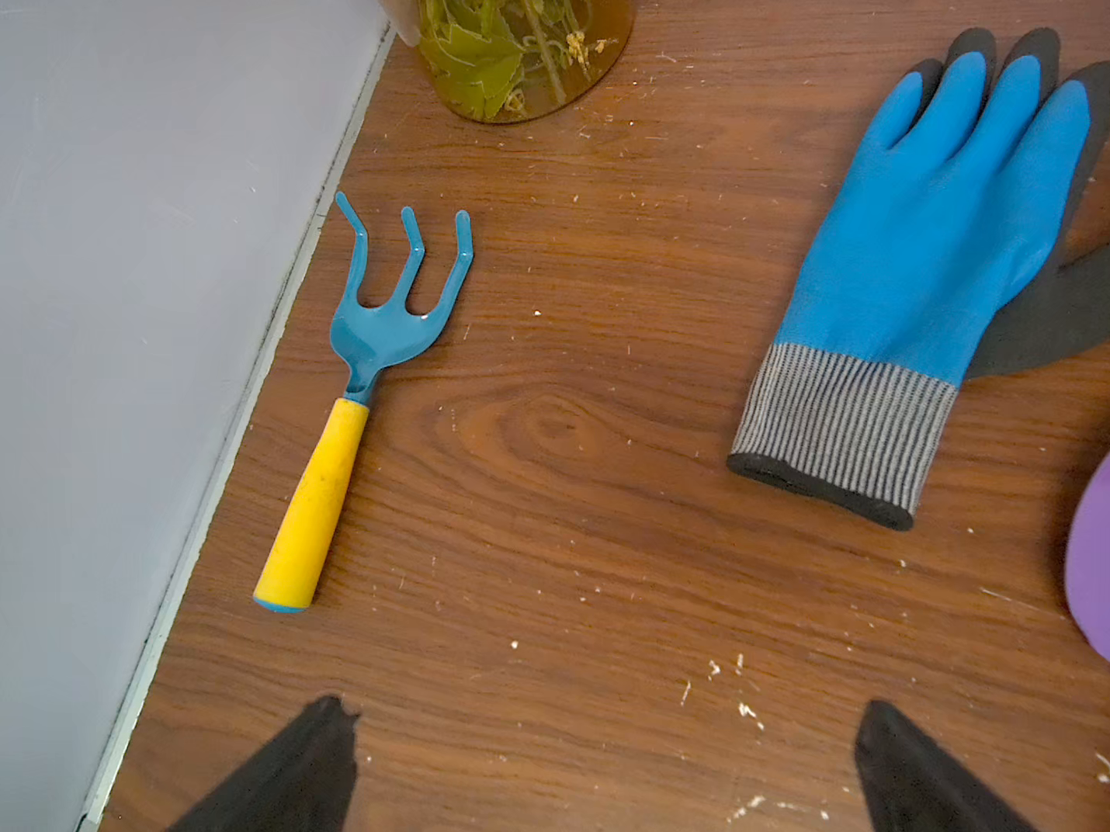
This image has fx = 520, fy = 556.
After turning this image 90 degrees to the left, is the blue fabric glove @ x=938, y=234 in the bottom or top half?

Top

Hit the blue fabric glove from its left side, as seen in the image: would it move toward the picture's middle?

No

